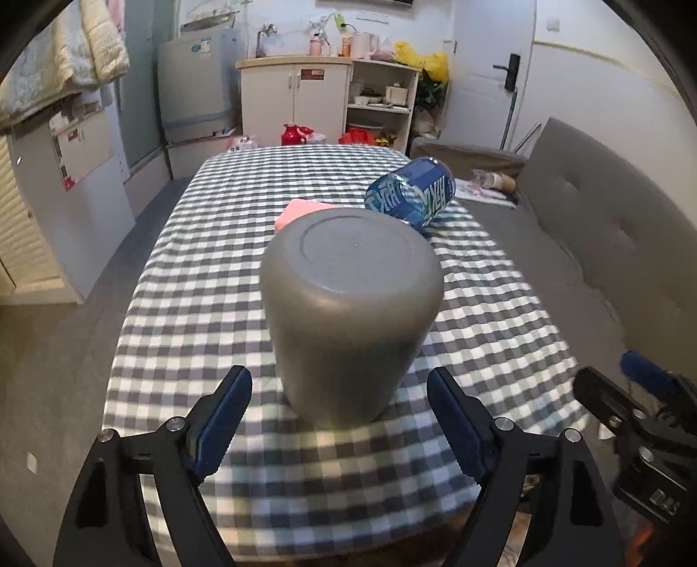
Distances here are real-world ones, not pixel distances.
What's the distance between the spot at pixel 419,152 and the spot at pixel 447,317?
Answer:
My estimate is 93.4 centimetres.
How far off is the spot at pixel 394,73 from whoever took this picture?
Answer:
Looks like 145.6 centimetres.
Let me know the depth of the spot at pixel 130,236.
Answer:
Around 109.6 centimetres.
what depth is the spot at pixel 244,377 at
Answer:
Roughly 10.4 centimetres.
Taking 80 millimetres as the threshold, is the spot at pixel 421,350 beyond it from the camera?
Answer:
Yes.
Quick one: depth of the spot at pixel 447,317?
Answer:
Approximately 20.5 centimetres.
